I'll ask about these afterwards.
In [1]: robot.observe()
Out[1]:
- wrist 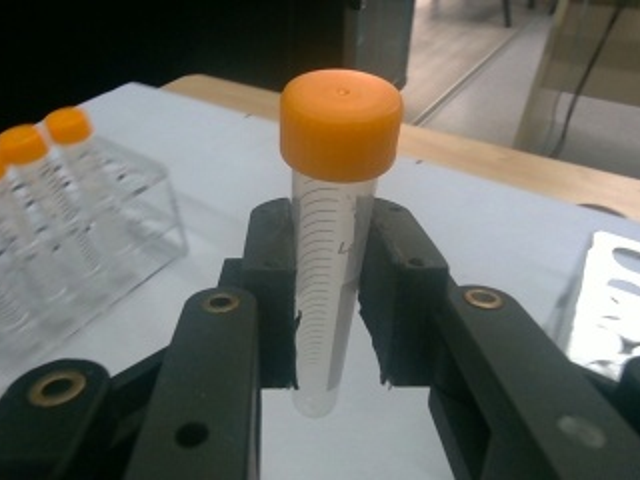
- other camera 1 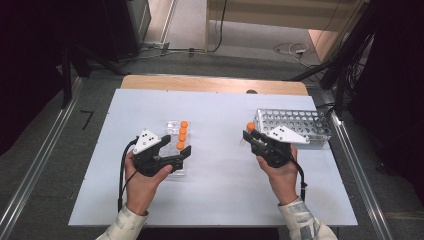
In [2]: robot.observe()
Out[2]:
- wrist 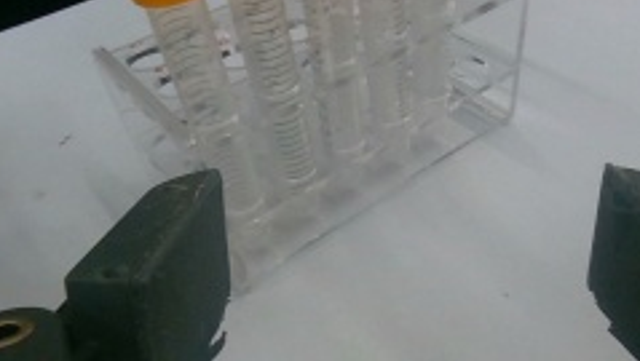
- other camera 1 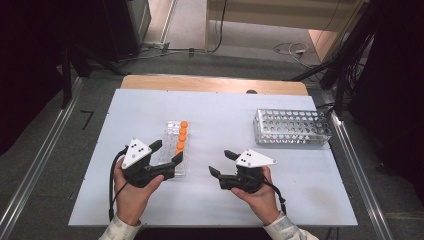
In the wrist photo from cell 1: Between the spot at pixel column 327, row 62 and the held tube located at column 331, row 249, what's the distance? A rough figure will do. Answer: Around 1504 millimetres
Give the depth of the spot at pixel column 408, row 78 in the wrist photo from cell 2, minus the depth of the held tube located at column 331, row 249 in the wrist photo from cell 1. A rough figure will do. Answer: 150 millimetres
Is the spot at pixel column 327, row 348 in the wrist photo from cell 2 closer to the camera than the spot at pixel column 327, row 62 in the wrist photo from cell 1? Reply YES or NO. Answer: YES
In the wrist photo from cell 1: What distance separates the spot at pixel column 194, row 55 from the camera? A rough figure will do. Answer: Around 1222 millimetres
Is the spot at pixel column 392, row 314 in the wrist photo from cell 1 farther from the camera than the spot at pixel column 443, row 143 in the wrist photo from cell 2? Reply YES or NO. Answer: NO
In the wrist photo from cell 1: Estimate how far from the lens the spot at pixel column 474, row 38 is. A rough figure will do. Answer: Around 2785 millimetres
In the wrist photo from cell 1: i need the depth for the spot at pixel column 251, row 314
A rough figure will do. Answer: Around 66 millimetres
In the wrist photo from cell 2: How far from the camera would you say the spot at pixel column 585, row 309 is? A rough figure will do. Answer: Around 197 millimetres
